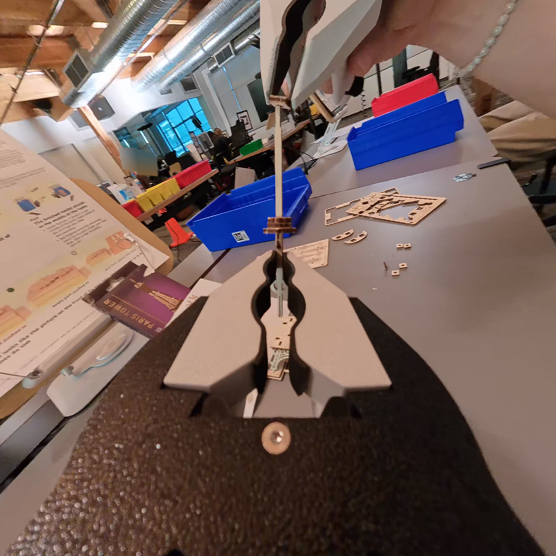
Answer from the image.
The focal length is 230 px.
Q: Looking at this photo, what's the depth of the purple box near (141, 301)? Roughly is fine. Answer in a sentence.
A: The purple box near (141, 301) sits 353 millimetres from the camera.
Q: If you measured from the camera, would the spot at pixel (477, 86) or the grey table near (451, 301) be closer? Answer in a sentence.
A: Between the spot at pixel (477, 86) and the grey table near (451, 301), the one more in the foreground is the grey table near (451, 301).
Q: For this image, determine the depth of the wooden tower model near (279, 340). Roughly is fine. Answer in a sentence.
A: The wooden tower model near (279, 340) lies at roughly 268 millimetres from the camera.
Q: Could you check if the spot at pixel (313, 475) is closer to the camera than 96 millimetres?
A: yes
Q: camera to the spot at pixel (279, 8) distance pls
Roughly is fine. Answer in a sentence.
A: The spot at pixel (279, 8) sits 116 millimetres from the camera.
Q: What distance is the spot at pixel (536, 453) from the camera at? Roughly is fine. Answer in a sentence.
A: The spot at pixel (536, 453) has a depth from the camera of 154 millimetres.
